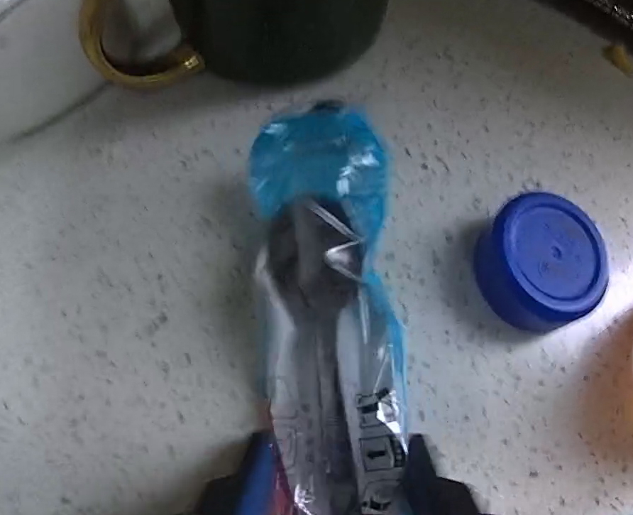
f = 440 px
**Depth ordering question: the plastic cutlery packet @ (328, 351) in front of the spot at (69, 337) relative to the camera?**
yes

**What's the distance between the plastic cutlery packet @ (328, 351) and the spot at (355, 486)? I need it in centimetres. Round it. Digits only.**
3

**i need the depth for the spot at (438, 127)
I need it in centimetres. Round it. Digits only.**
15

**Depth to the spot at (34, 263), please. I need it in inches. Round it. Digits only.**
5

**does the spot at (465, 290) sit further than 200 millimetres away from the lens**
no

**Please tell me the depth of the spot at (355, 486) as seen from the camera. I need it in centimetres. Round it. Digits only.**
9

